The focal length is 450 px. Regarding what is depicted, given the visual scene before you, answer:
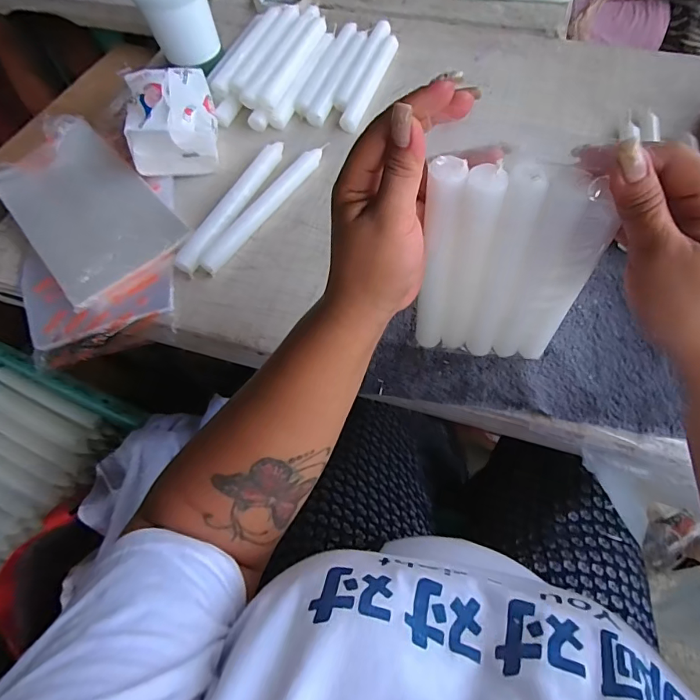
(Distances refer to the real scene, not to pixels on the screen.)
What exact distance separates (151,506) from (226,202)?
0.320 metres

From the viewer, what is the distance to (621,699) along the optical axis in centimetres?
20.0

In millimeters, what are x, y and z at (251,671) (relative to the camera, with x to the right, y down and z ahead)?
(-41, 139, 213)

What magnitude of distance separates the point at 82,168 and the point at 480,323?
1.636 feet

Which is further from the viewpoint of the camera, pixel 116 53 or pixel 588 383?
pixel 116 53

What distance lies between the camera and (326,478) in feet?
1.724

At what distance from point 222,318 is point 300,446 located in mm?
216

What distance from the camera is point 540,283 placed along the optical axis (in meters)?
0.291

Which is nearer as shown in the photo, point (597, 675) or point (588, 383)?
point (597, 675)

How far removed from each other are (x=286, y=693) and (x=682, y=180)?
0.938ft

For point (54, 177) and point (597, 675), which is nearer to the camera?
point (597, 675)

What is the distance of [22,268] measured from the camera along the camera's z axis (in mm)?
508

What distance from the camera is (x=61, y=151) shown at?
55.5cm

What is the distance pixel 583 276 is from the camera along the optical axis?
276 millimetres

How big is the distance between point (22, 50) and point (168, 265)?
1168 mm

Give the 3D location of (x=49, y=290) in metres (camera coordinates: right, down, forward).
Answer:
(-0.303, -0.065, 0.489)

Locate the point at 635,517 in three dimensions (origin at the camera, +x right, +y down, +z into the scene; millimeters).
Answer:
(329, 189, 492)

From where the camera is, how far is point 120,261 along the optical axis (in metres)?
0.472

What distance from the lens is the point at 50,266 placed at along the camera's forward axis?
480 millimetres

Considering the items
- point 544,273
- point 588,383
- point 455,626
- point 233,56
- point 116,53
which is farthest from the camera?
point 116,53

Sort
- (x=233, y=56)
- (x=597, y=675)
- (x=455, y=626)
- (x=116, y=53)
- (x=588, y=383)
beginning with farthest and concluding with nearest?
(x=116, y=53)
(x=233, y=56)
(x=588, y=383)
(x=455, y=626)
(x=597, y=675)

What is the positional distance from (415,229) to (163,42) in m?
0.571

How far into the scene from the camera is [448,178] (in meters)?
0.236
